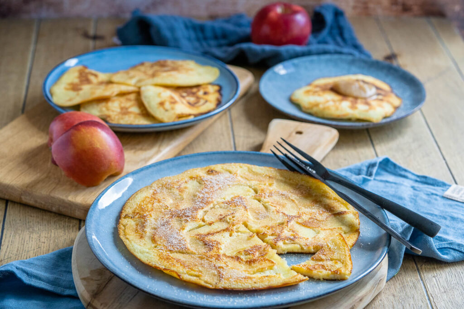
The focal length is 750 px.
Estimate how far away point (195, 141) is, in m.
0.853
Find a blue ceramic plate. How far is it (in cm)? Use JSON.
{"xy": [135, 58], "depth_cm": 98.8}
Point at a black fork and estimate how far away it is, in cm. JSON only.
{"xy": [372, 197], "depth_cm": 64.8}
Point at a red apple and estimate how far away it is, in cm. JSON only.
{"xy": [89, 152], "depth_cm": 71.6}
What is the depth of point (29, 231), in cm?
69.8
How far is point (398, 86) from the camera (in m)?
0.960
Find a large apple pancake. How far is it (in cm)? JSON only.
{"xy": [233, 224], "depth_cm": 62.9}
